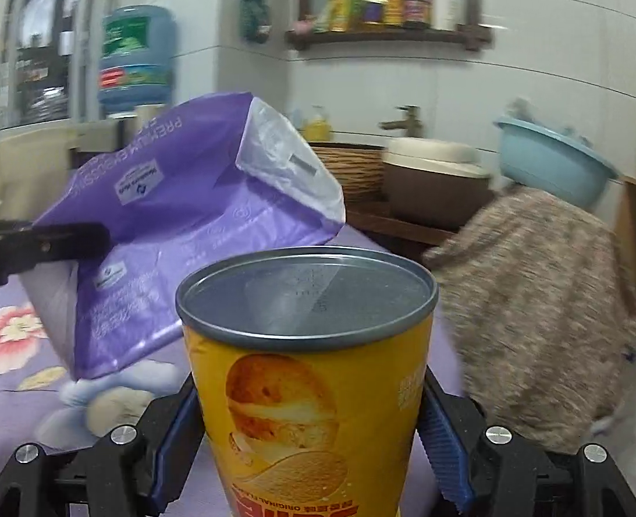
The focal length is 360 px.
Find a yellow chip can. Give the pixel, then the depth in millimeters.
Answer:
(311, 380), 70 millimeters

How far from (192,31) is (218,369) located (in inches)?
51.53

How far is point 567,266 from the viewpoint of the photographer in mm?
609

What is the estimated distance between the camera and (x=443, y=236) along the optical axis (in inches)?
29.16

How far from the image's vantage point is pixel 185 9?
997 millimetres

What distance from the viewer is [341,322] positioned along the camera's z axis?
2.90 inches

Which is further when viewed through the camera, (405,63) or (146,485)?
(405,63)

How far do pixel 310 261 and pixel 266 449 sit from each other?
2.36 inches

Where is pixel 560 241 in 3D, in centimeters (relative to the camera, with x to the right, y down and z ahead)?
(49.5, -3.9, 61.0)

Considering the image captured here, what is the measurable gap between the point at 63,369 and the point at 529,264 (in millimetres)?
789

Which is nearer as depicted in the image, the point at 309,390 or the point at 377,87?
the point at 309,390

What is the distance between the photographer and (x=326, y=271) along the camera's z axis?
0.11m

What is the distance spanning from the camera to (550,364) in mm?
657

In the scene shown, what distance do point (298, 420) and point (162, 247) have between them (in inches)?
4.88

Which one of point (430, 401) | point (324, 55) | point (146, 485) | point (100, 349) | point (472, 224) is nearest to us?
point (146, 485)

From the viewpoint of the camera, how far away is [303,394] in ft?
0.23

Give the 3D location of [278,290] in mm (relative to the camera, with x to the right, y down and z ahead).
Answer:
(-10, 8, 92)

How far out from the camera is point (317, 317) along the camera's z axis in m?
0.08
